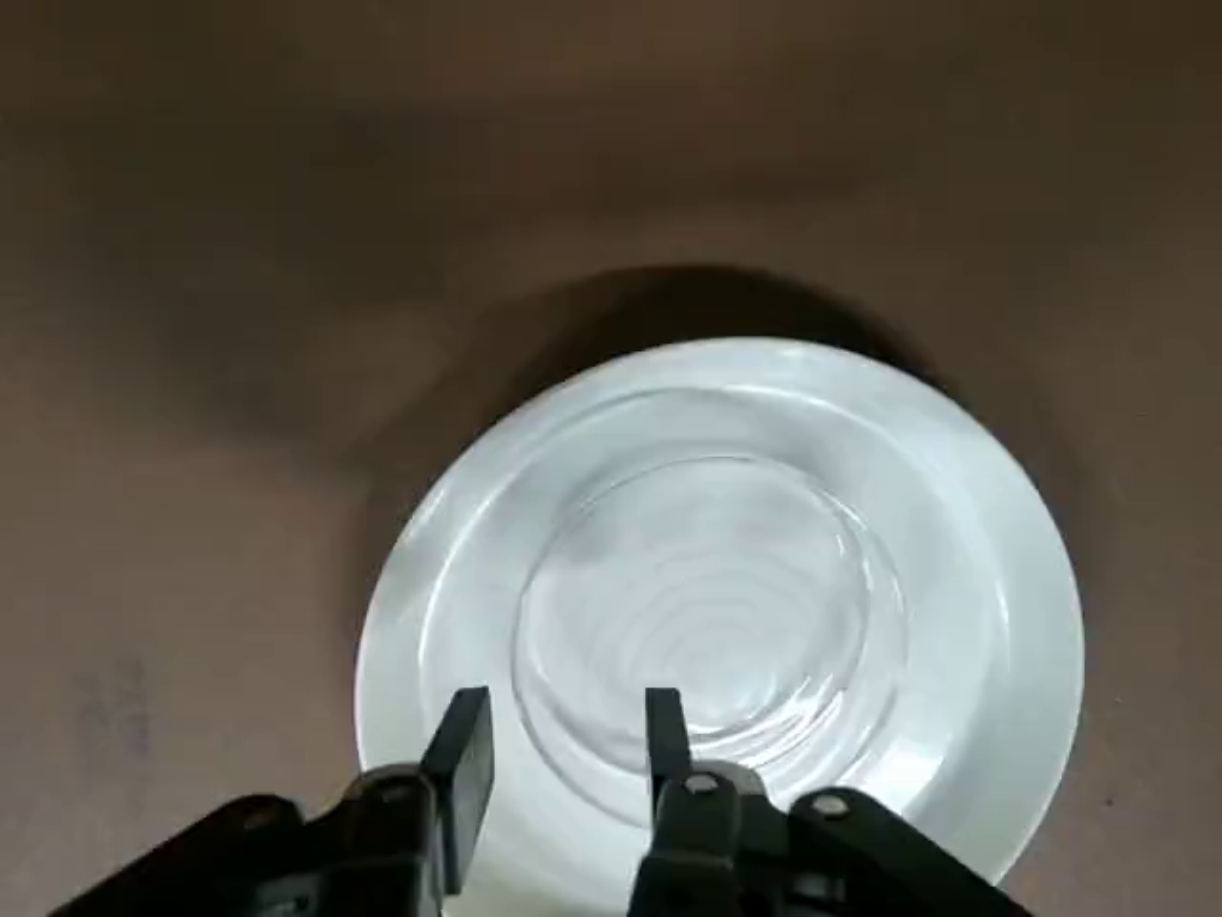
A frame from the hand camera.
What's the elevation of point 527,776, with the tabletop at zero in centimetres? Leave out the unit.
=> 0.0
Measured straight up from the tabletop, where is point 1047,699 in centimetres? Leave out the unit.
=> 1.6
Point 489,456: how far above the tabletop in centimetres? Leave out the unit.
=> 1.7
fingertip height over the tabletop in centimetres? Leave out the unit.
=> 4.3
